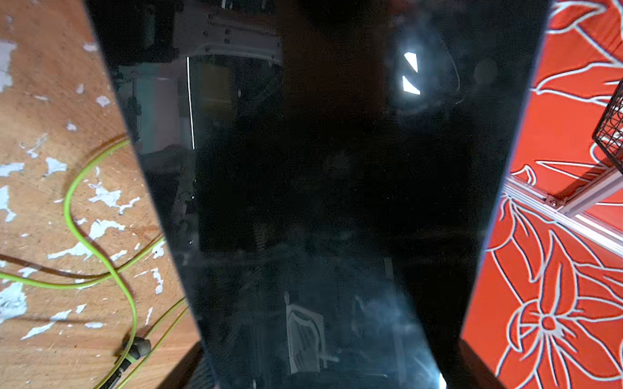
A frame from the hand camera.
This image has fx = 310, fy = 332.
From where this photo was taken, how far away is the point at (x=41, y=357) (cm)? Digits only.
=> 19.8
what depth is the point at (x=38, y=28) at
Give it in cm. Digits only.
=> 11.8
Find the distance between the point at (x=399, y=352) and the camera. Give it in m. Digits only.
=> 0.085
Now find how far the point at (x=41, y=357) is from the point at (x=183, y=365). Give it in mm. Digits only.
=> 178
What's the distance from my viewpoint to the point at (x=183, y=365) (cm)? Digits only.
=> 8.5
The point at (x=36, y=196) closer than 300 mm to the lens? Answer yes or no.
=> yes
